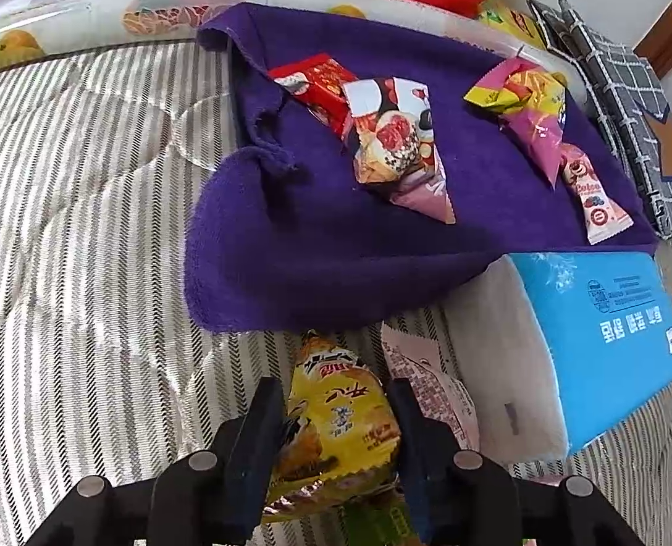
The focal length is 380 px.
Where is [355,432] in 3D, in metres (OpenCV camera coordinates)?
(0.005, 0.039, 0.089)

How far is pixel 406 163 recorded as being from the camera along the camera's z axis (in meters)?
0.152

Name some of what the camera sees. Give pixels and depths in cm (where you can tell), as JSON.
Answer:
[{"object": "pink-and-white packet", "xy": [392, 134], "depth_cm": 14.6}, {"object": "red packet", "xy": [319, 85], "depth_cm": 19.5}, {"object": "purple towel", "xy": [321, 259]}, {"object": "yellow snack packet", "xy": [336, 435], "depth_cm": 9.1}, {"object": "yellow-pink packet", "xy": [520, 104], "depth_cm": 24.2}]

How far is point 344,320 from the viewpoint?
15.9 cm

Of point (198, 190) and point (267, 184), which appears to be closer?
point (267, 184)

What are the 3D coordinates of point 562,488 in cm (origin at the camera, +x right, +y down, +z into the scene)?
(4.9, 4.5, 6.1)

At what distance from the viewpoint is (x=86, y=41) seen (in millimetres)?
190

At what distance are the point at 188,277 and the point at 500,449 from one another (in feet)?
0.504

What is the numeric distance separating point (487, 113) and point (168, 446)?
307 millimetres

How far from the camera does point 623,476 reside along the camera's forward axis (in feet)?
0.580

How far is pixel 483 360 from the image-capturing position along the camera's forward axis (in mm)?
159

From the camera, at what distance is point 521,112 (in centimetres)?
24.4

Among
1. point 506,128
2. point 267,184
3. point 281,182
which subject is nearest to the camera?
point 267,184

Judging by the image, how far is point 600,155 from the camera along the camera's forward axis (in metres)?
0.284

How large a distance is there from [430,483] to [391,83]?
0.156 meters

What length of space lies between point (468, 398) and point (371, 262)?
7.7 cm

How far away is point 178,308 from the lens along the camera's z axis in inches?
6.01

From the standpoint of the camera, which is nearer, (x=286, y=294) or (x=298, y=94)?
(x=286, y=294)
